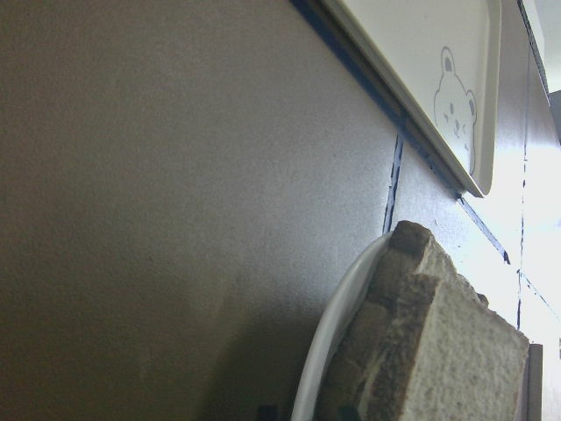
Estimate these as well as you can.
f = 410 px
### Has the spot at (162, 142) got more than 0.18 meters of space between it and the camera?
No

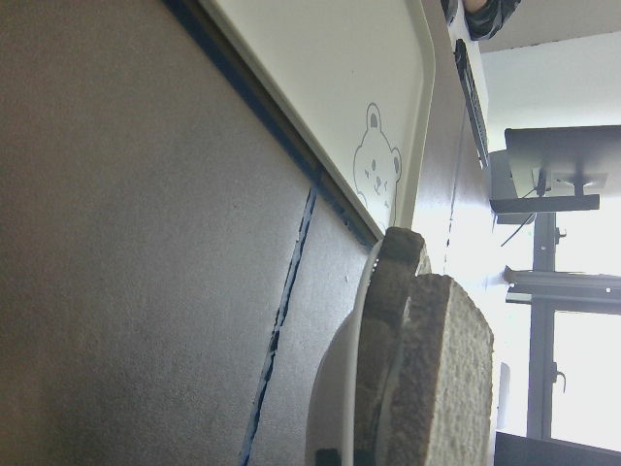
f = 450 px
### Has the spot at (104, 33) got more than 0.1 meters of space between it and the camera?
Yes

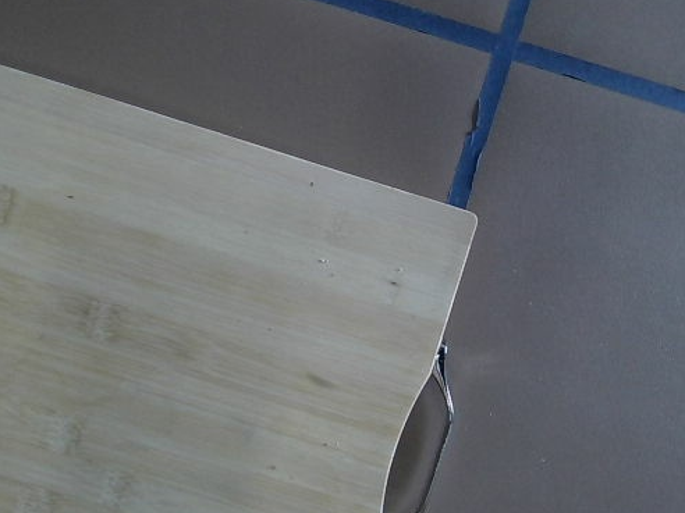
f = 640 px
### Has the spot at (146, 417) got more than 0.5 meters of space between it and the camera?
No

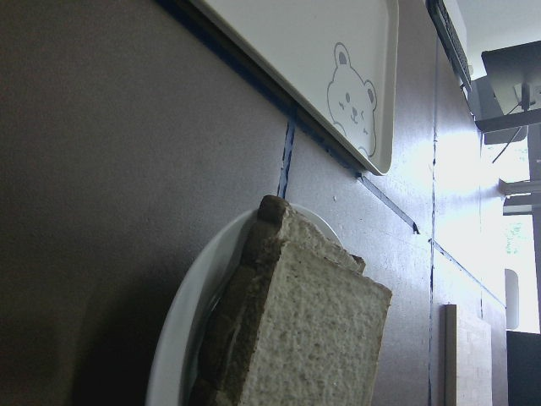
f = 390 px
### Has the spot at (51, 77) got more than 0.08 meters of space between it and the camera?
Yes

